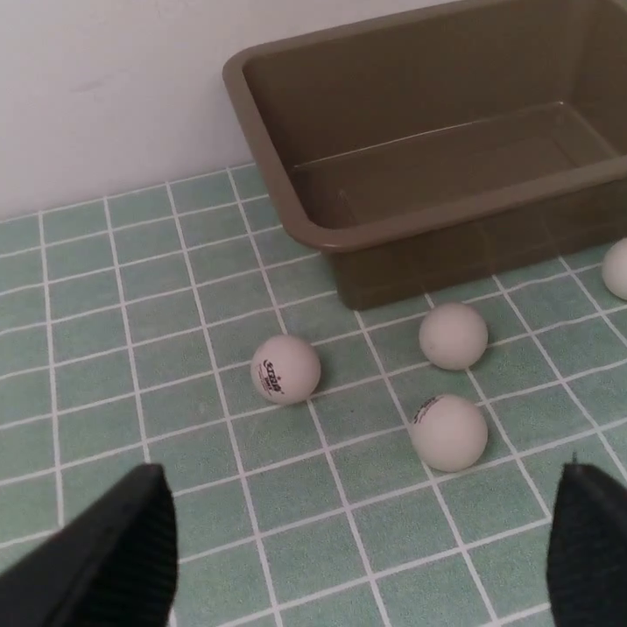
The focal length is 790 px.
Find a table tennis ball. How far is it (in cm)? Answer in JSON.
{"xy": [449, 424], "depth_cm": 40.1}
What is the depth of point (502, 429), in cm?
44.0
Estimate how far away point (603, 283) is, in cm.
51.2
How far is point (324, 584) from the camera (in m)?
0.384
